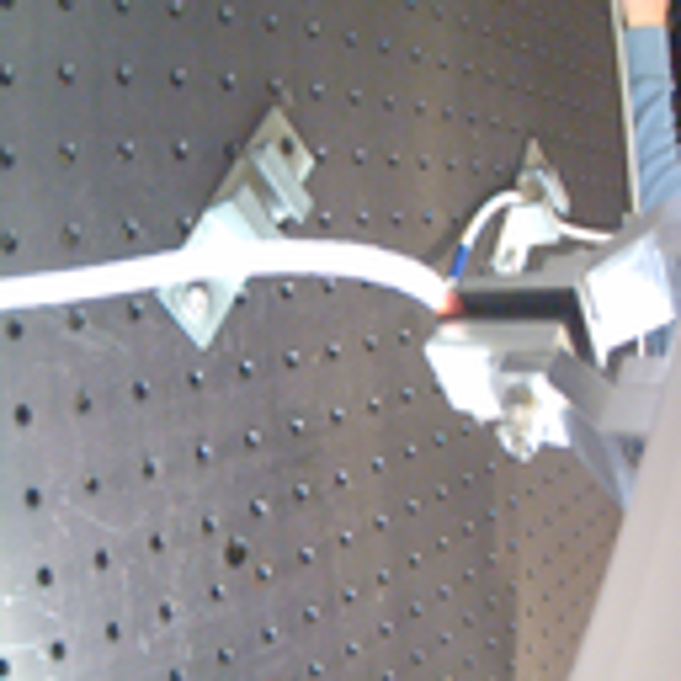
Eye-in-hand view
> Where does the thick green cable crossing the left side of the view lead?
The thick cable is white, not green, and it leads to the metal and black part on the right.
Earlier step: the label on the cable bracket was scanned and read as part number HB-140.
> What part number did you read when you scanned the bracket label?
HB-140
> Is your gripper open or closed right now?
Can't tell for sure
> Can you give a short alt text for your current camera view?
White cable and metal brackets on a perforated board
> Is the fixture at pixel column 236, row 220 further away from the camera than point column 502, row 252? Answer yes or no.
No
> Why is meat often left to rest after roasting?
So it keeps more of its juices
